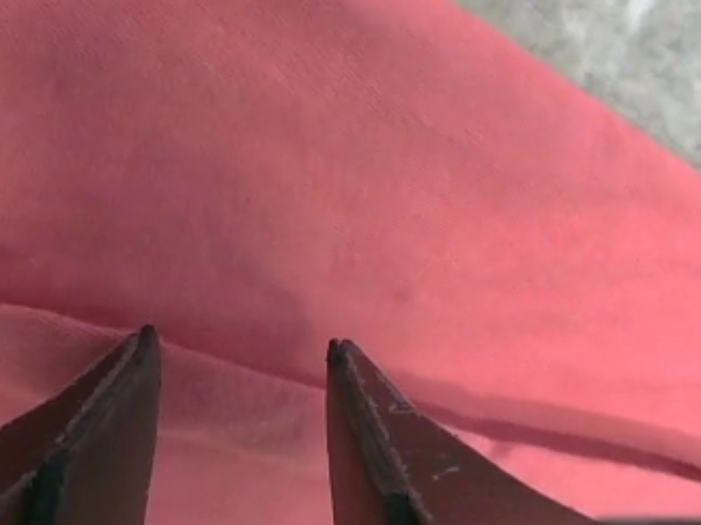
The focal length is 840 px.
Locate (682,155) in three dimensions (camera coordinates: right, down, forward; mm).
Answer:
(83, -27, 218)

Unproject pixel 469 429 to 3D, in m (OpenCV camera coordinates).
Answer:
(0.029, 0.042, 0.215)

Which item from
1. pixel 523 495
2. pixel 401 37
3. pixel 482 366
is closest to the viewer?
pixel 523 495

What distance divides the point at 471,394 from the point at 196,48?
4.37 inches

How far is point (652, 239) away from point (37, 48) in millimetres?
152

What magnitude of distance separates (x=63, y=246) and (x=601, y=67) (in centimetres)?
12.4

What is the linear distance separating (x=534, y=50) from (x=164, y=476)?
120 millimetres

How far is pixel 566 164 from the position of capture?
0.191 m

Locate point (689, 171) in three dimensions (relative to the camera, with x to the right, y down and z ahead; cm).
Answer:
(8.1, -2.2, 21.0)

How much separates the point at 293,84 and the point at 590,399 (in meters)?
0.128

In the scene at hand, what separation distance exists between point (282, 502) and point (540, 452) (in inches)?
3.01

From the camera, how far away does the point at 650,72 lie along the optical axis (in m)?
0.201

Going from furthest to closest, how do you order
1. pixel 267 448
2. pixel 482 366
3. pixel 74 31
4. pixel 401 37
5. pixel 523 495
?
pixel 482 366
pixel 267 448
pixel 401 37
pixel 74 31
pixel 523 495

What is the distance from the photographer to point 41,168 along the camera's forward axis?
0.140 meters

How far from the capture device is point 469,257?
0.630 ft

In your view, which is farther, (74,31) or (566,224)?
(566,224)

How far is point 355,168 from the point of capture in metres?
0.170

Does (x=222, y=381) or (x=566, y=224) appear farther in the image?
(x=566, y=224)

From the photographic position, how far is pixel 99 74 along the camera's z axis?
138 mm

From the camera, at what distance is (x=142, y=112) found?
0.474 ft

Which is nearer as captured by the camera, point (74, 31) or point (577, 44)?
point (74, 31)

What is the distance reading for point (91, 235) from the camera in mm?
148

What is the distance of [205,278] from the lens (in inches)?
6.41
